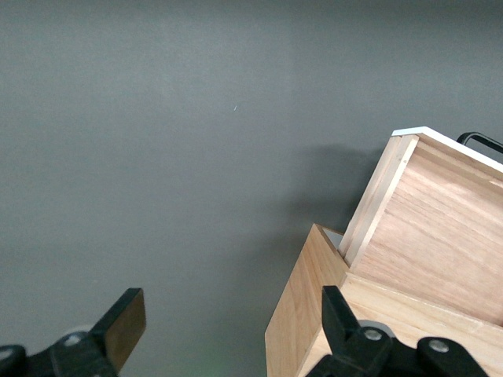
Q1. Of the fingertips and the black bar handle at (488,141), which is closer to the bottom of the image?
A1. the fingertips

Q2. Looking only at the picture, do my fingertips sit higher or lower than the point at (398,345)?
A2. higher

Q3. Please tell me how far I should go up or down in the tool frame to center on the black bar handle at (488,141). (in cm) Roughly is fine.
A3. 11 cm up

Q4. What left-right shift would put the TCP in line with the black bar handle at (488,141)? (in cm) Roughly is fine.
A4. 33 cm right

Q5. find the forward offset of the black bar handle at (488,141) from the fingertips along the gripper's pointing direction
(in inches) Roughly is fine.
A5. 10 in

